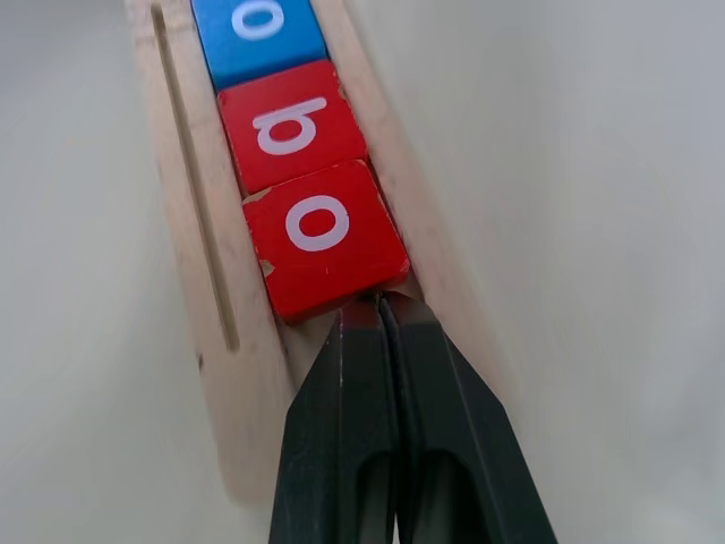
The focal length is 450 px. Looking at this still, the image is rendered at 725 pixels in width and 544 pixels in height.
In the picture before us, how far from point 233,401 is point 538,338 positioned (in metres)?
0.067

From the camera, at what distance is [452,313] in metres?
0.099

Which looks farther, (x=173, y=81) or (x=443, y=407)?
(x=173, y=81)

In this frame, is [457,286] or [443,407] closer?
[443,407]

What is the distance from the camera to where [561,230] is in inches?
4.25

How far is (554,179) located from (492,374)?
0.171ft

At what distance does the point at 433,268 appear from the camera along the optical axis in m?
0.102

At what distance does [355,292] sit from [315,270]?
10mm

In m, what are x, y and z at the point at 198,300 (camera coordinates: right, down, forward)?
(-0.035, 0.006, 0.098)

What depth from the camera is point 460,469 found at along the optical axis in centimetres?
5.5

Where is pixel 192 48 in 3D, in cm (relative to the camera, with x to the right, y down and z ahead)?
(-4.6, -6.2, 12.4)

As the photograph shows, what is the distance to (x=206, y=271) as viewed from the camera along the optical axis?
3.97 inches

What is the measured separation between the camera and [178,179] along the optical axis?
0.362 ft

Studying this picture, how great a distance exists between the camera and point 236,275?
101 mm

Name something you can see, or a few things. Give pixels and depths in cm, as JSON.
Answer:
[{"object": "wooden tray", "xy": [180, 227], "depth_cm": 10.6}, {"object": "letter blocks", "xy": [323, 241], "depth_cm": 10.1}]

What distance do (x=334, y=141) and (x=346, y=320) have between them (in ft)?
0.168

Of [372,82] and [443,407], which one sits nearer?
[443,407]

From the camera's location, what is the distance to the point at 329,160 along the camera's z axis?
4.27 inches
